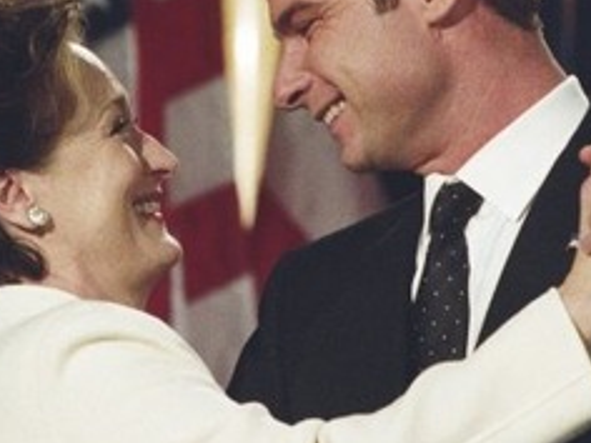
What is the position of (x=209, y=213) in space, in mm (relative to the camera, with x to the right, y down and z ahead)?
(-168, -15, 10111)

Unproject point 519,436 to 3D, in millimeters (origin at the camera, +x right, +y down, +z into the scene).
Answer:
(178, 171, 4117)

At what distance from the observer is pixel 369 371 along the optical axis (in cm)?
499

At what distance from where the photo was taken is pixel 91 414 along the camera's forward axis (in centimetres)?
443

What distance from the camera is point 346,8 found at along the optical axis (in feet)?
16.9

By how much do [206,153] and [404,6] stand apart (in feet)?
16.6

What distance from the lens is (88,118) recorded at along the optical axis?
5.02 m

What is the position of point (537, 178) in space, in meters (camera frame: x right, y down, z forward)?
(0.23, -0.04, 5.03)

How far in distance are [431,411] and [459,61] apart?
0.98 m

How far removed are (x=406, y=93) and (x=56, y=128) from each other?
1.16ft

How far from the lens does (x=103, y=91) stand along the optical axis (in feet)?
16.6

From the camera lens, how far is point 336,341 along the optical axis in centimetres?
509

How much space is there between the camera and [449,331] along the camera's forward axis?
492 centimetres

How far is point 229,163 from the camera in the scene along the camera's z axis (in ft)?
33.5

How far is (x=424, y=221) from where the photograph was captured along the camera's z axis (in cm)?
522
